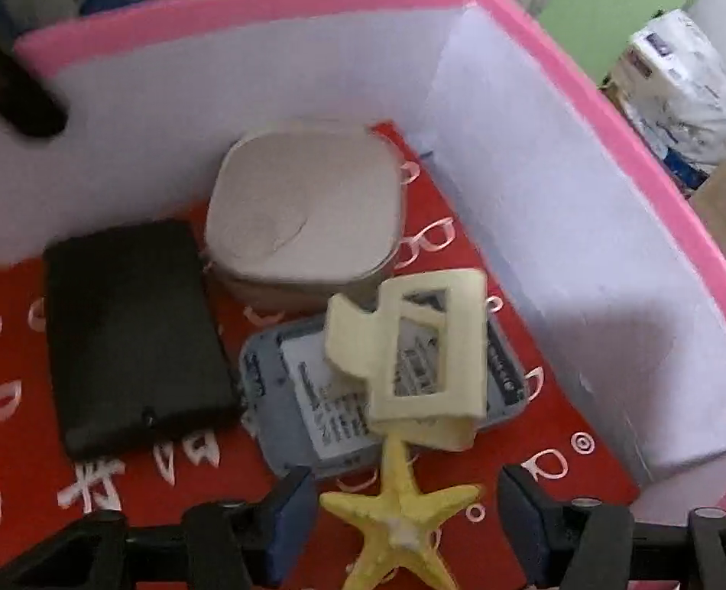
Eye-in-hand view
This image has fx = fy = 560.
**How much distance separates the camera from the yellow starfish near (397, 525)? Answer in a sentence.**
The yellow starfish near (397, 525) appears at a camera distance of 16.4 centimeters.

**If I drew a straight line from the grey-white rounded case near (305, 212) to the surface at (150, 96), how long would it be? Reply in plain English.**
Straight-line distance, the grey-white rounded case near (305, 212) to the surface at (150, 96): 7.3 centimeters.

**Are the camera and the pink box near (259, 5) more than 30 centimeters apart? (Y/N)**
N

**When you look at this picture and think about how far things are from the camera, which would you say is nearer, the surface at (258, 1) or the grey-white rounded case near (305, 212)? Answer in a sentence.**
Looking at the surface at (258, 1) and the grey-white rounded case near (305, 212), the camera sits closer to the surface at (258, 1).

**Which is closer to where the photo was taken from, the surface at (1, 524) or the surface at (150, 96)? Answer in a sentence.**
Of the surface at (150, 96) and the surface at (1, 524), the one nearer the lens is the surface at (1, 524).

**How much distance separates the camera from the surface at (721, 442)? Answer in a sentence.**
The camera is separated from the surface at (721, 442) by 16.4 centimeters.

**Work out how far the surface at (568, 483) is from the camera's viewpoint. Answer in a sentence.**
The camera sees the surface at (568, 483) at a depth of 19.3 centimeters.

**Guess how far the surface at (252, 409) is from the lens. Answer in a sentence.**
The camera sees the surface at (252, 409) at a depth of 19.0 centimeters.

